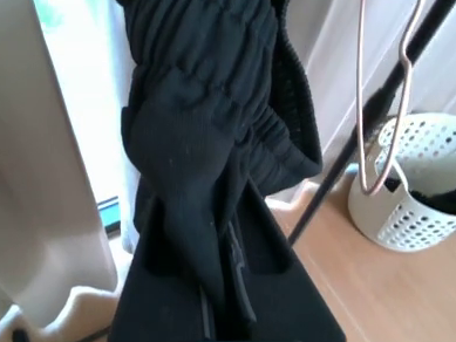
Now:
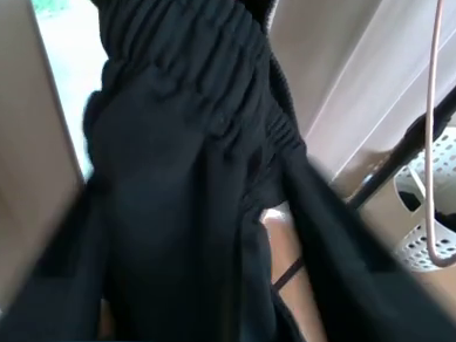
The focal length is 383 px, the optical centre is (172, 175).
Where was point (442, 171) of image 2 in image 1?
[423, 156]
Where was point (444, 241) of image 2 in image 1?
[424, 219]
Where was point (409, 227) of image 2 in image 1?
[392, 207]
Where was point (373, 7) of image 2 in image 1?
[329, 6]
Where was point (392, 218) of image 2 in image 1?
[376, 201]
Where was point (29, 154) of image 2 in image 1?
[35, 150]
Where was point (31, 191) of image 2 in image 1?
[38, 186]
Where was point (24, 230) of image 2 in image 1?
[32, 224]
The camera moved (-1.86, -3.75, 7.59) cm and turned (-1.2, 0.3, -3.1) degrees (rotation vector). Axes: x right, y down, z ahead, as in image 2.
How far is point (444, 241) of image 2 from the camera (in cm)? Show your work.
Match in image 1: (424, 219)
Lens distortion: small
Without the rotation = (424, 219) rotated by (1.2, -0.3, 3.1) degrees = (418, 224)
Shift in x = 418 - 444 = -26 px
Pixels from centre = 418 - 172 = 246 px
Depth = (focal length * move right - pixels from centre * move ahead) / shift = (383 * (-1.86) - 246 * 7.59) / (-26) = (-712.38 - 1867.14) / (-26) = -2579.52 / (-26) = 99.2 cm
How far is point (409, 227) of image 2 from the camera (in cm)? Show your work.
Match in image 1: (392, 207)
Lens distortion: small
Without the rotation = (392, 207) rotated by (1.2, -0.3, 3.1) degrees = (387, 211)
Shift in x = 387 - 409 = -22 px
Pixels from centre = 387 - 172 = 215 px
Depth = (focal length * move right - pixels from centre * move ahead) / shift = (383 * (-1.86) - 215 * 7.59) / (-22) = (-712.38 - 1631.85) / (-22) = -2344.23 / (-22) = 106.6 cm
